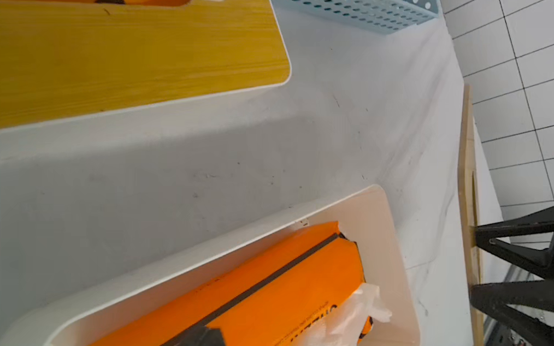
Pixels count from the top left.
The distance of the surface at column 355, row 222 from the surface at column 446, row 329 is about 12 inches.
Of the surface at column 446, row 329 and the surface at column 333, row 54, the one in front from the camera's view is the surface at column 333, row 54.
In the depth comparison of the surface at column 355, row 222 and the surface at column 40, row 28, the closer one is the surface at column 40, row 28.
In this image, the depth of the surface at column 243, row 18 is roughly 9 inches.
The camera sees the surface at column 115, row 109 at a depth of 7 inches.
